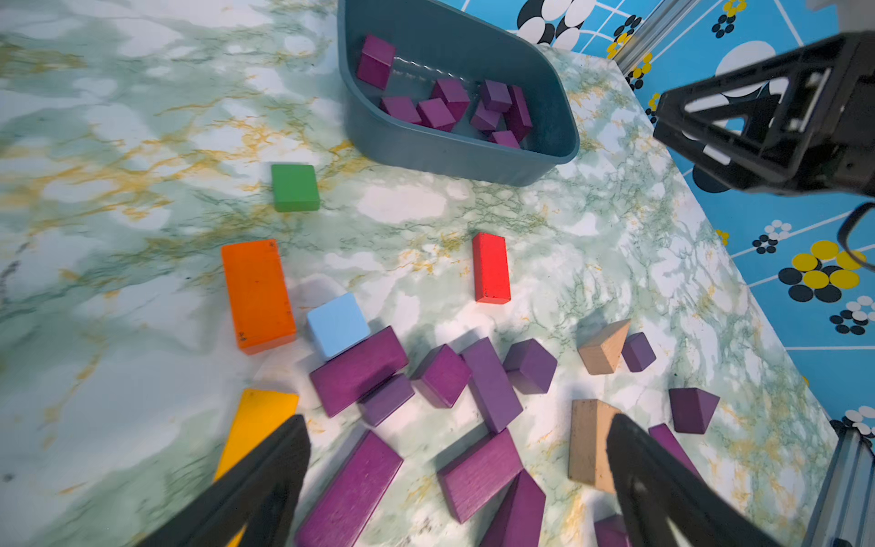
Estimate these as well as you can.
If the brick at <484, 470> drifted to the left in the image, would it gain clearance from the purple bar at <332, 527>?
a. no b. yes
a
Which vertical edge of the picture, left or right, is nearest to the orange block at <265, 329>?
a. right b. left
b
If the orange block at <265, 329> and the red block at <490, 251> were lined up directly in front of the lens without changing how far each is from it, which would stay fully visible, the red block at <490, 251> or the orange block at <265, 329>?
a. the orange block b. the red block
a
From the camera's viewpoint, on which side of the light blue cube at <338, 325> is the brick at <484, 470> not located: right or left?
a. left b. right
a
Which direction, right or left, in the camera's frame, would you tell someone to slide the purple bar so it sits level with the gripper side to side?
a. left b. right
b
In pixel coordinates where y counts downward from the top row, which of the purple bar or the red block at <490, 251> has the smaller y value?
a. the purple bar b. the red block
b
